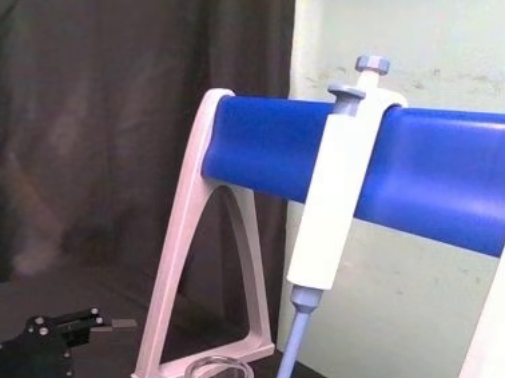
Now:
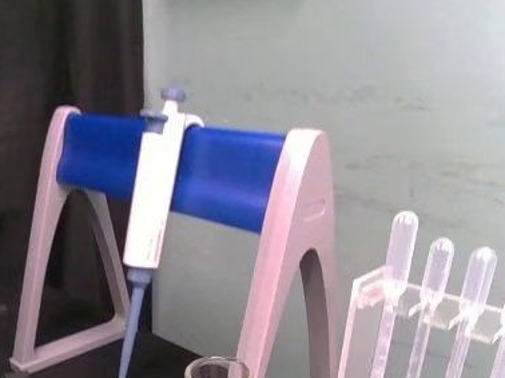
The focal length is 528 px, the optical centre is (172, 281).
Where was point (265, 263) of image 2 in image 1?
out of view
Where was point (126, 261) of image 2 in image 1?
[290, 277]
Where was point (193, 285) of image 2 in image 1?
[328, 299]
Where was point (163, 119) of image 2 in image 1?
[359, 96]
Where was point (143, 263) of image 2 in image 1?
[314, 283]
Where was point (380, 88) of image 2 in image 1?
out of view
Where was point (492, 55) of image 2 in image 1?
out of view
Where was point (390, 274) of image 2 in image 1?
out of view
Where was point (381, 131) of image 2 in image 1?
out of view
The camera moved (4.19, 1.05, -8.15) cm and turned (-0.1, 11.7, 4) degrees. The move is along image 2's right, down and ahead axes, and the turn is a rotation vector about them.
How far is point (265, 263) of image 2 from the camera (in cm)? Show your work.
Match in image 1: out of view, so can't triangulate
Estimated depth ~ 35.5 cm
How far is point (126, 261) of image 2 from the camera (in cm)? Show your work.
Match in image 1: (290, 277)
Lens distortion: small
Corrected for the turn = (290, 277) rotated by (0.1, -11.7, -4) degrees = (180, 272)
Disparity in x = 180 - 126 = 54 px
Pixels from centre = 180 - 172 = 8 px
Depth = (focal length * move right - pixels from centre * move ahead) / disparity = (528 * 4.19 - 8 * (-8.15)) / 54 = (2212.32 - (-65.2)) / 54 = 2277.52 / 54 = 42.2 cm
